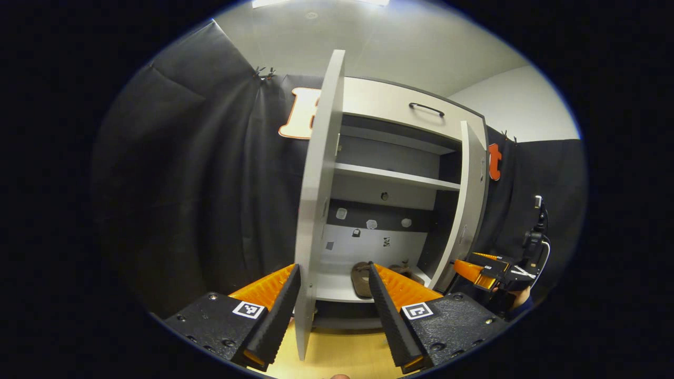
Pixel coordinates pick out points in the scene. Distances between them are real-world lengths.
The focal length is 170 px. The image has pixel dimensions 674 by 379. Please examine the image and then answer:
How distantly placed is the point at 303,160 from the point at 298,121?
205 mm

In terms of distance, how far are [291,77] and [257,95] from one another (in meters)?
0.21

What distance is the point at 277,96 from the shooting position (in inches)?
26.37

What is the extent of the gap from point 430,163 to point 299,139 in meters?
0.58

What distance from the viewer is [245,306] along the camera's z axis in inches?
2.42

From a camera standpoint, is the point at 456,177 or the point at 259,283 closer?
the point at 259,283

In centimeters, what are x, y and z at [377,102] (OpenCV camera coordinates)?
(10.8, -27.0, 38.2)

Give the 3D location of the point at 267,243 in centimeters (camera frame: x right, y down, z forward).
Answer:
(-32.3, 27.7, 70.4)

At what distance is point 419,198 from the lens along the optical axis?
66.5 centimetres

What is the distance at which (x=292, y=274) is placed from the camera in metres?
0.12

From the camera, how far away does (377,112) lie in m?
0.38

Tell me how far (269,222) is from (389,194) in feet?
1.77

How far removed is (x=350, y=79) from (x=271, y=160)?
1.616ft

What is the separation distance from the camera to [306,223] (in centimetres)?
14.0

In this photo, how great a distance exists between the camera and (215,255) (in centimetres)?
48.3

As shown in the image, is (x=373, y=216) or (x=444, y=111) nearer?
(x=444, y=111)

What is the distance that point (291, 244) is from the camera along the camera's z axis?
2.342 ft

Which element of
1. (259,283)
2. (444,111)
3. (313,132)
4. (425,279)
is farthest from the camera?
(425,279)

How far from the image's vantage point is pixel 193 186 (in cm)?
38.9

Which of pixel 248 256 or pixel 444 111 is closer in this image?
pixel 444 111

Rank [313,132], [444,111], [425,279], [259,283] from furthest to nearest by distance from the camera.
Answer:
1. [425,279]
2. [444,111]
3. [313,132]
4. [259,283]

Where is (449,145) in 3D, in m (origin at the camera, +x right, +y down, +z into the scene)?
(0.370, -0.172, 0.447)

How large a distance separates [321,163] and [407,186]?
0.60 metres
